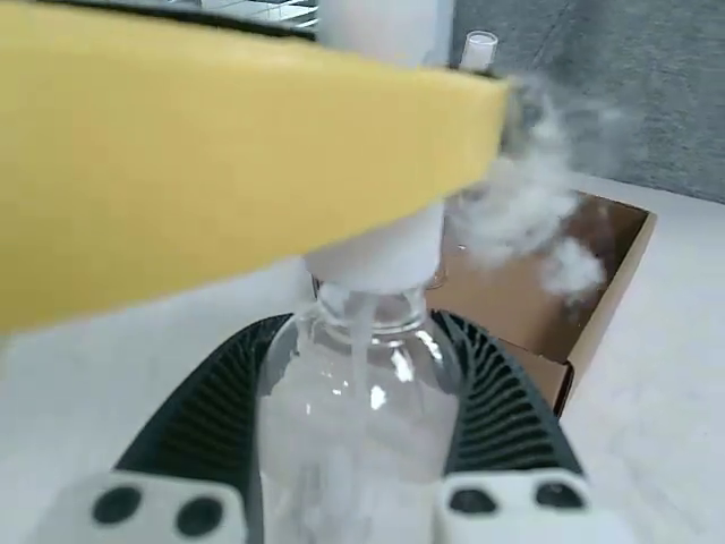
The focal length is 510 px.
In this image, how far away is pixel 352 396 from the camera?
0.360 feet

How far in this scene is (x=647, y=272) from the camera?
0.352 meters

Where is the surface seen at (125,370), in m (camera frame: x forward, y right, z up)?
(0.305, -0.148, -0.058)

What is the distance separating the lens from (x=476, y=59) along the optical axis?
29.8 centimetres

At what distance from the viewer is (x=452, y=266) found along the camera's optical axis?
0.366 meters

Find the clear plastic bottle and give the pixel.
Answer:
(352,453)

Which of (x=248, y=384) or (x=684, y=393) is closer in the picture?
(x=248, y=384)

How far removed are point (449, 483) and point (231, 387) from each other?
0.047 metres

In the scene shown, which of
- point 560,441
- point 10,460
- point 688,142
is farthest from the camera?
point 688,142

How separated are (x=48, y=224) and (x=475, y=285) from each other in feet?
1.052

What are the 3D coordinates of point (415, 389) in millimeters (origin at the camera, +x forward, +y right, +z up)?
(109, 9, -25)

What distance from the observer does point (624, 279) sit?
0.919ft

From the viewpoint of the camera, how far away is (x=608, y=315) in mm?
271

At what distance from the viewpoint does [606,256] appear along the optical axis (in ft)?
1.153

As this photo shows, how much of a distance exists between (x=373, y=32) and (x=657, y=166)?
1.381 ft

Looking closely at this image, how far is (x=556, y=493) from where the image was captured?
0.077m

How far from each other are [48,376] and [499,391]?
0.301 m

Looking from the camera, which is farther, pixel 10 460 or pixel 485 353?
pixel 10 460
